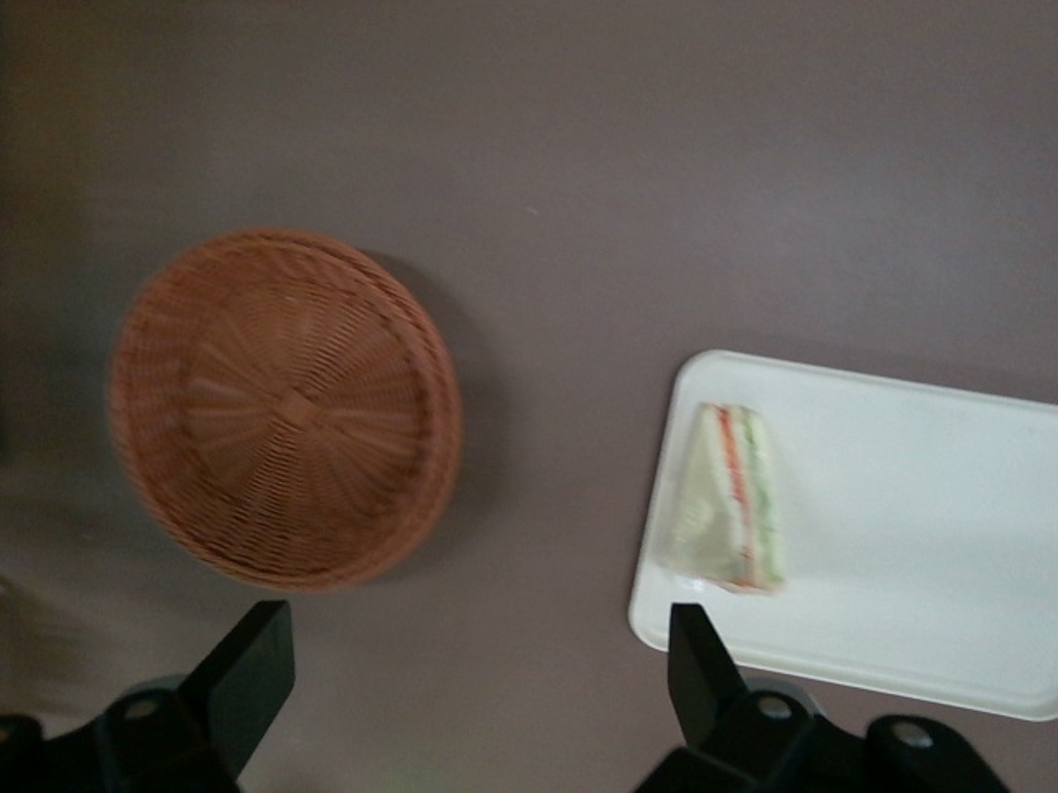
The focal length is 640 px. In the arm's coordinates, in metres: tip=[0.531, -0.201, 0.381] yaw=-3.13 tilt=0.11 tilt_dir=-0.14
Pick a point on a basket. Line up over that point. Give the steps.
Basket: at (288, 420)
Where the gripper would land: (564, 400)
Gap right in the image ≈ -0.236 m
Gap up in the image ≈ -0.015 m
Image right, in the arm's axes = (cos(yaw), sin(yaw)) = (cos(-3.13), sin(-3.13)) = (-1.000, -0.012)
Image up, in the arm's axes = (-sin(yaw), cos(yaw)) = (0.012, -1.000)
Move = gap right × image right + gap up × image up = -0.236 × (-1.000, -0.012) + (-0.015) × (0.012, -1.000) = (0.236, 0.018) m
Goal = tip + move = (0.531, -0.201) + (0.236, 0.018) = (0.767, -0.183) m
Distance to move = √(0.236² + 0.018²) = 0.237 m
Lined up to begin with (within 0.02 m)? 0.237 ≥ 0.02, so no
